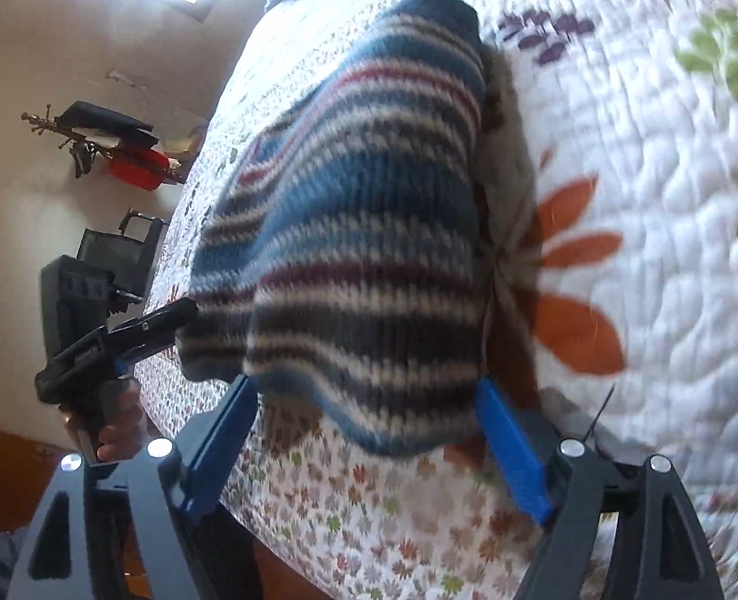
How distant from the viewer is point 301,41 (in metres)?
0.614

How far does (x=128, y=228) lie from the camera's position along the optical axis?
1.935 metres

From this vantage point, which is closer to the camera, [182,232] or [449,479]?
[449,479]

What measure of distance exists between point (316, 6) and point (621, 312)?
3.299 ft

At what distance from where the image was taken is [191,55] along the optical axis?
72.13 inches

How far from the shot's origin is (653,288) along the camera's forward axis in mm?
96

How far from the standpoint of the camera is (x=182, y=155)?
2.217 m

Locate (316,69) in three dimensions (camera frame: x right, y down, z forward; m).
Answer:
(-0.084, -0.367, 0.442)

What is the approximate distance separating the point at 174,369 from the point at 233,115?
0.677 meters

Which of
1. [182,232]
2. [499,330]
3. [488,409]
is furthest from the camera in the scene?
[182,232]

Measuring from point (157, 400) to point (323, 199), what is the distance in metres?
0.594

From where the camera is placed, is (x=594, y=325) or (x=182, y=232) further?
(x=182, y=232)

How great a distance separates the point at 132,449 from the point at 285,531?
148mm

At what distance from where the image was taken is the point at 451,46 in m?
0.133

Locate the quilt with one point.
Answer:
(671,261)

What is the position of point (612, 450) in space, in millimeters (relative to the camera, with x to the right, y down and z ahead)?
(97, 60, 98)

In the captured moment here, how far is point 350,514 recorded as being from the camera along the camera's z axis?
188 mm

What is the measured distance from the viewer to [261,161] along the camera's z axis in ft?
0.775
